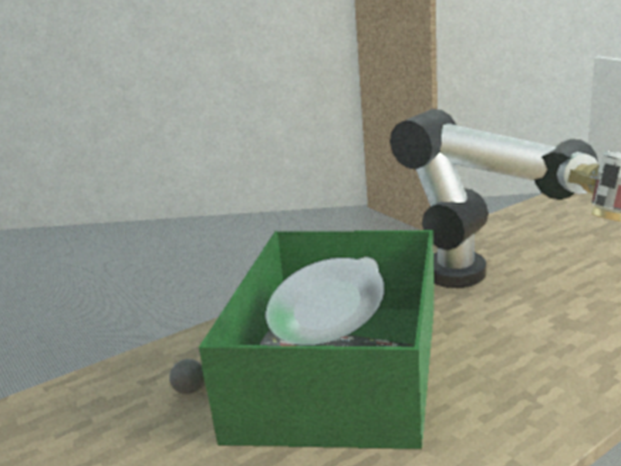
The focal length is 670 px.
The camera is separated from the ball at (186, 377) by 111 centimeters.
Measured in 3D, the distance from the plate at (324, 301) to the ball at (186, 377) is 25 centimeters.
Depth comparison of the plate at (324, 301) and the spot at pixel (397, 372): the farther is the plate at (324, 301).
Judging by eye, the spot at pixel (439, 391) is 106 centimeters from the camera.
The distance between the camera and the jar at (618, 186) comes out to 108 centimeters.
Between the spot at pixel (282, 272) and the spot at pixel (321, 318), the greater distance from the camera belongs to the spot at pixel (282, 272).
The spot at pixel (300, 364) appears at a camera distance of 92 centimeters.
